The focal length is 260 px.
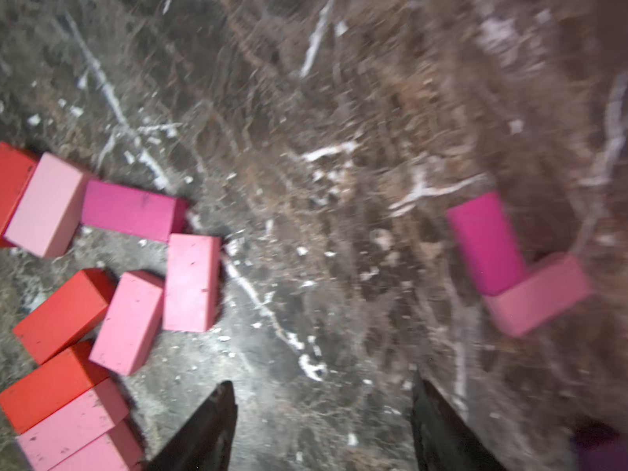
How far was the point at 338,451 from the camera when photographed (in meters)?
0.189

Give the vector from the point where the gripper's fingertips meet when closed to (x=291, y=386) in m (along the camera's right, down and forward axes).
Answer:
(-0.020, 0.049, 0.096)

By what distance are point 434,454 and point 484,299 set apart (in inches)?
5.64

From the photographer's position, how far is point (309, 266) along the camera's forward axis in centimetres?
19.1

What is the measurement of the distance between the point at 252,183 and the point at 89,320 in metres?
0.138

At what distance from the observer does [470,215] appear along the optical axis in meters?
0.175

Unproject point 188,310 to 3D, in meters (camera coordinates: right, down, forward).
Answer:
(-0.083, 0.047, 0.178)

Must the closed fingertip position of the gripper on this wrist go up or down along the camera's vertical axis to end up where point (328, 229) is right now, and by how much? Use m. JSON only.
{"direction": "up", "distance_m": 0.057}

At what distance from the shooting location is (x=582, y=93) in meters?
0.187

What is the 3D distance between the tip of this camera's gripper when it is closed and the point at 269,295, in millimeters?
105

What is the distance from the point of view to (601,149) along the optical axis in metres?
0.186

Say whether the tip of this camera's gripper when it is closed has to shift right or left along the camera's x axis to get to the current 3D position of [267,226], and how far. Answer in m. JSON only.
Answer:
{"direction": "left", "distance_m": 0.036}

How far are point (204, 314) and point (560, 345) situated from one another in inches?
10.00

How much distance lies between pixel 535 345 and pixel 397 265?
4.52 inches

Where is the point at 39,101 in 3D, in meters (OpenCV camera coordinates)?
(-0.197, -0.090, 0.198)

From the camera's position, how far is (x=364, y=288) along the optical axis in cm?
19.0

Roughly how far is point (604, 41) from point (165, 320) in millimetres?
359

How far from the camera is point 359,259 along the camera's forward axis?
0.625 feet

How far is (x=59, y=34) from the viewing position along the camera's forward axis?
0.198 meters

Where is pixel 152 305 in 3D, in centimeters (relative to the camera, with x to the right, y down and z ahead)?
(-10.8, 4.4, 17.9)

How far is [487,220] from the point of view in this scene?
6.86 inches

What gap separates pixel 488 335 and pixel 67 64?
0.355 metres
